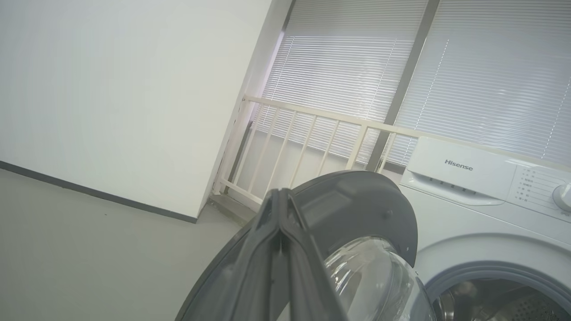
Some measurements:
Checking: how far is the point at 509,289 from the point at 428,157? Answer in cm. Digits only.
=> 30.8
Give me the range from the camera to the point at 499,304. Answer in cm. Digits only.
=> 41.5
So is the point at 428,157 further from the camera than 98cm, would you say? Write 1 for yes and 0 for no.
=> 0
Let me know the depth of the point at 511,269. Answer in cm. Digits only.
=> 41.5
